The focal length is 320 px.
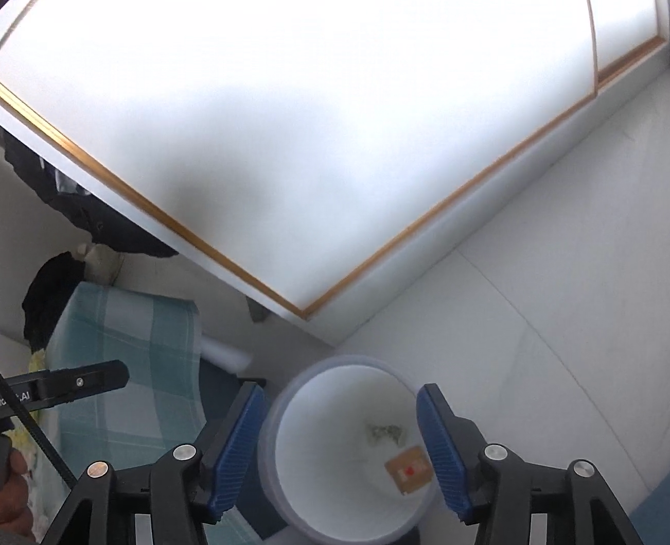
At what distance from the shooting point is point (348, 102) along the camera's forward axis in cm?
30.9

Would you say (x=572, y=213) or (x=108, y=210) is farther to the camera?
(x=572, y=213)

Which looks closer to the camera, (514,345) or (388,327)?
(514,345)

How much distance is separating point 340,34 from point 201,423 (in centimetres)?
49.1

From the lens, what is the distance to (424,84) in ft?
1.062

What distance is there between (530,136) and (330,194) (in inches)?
15.33

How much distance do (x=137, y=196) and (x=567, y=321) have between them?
1.982 ft

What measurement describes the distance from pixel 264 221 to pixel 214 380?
0.283 m

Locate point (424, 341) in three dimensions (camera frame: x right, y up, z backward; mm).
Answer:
(152, -116, -517)

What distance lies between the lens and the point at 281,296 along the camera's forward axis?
1.485ft

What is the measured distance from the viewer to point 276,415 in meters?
0.330

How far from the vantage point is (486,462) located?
2.46 inches

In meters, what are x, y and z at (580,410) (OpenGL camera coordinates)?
(0.365, -0.192, -0.333)

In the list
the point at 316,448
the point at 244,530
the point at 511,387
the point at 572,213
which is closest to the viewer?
the point at 244,530

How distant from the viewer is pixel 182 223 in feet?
1.025

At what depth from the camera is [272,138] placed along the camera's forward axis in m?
0.301

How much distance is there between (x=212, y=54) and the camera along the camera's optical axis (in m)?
0.218

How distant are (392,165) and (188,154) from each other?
9.69 inches

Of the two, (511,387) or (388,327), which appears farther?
(388,327)

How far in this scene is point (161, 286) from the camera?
3.583ft

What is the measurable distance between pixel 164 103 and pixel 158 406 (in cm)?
34.0

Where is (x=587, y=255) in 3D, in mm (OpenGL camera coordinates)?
(443, 45, -431)

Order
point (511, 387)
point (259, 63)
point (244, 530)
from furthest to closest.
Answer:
point (511, 387), point (244, 530), point (259, 63)
